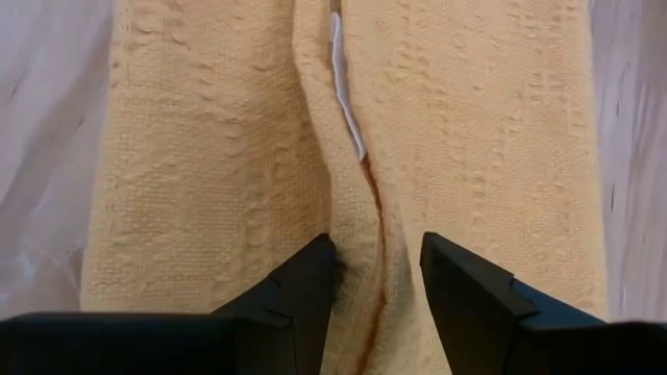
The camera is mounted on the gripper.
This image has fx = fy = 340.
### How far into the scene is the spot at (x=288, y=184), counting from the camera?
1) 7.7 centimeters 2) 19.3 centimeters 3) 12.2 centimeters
3

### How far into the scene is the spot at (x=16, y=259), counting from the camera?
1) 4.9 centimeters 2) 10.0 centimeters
2

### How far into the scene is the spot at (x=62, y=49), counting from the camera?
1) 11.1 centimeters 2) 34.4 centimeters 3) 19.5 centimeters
1

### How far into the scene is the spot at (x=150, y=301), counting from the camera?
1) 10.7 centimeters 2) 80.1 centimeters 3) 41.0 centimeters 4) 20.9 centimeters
1

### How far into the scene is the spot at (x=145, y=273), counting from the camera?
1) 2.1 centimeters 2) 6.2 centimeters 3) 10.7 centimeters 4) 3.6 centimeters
3

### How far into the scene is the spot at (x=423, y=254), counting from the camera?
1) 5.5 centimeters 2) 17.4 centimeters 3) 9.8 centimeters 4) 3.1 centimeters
3

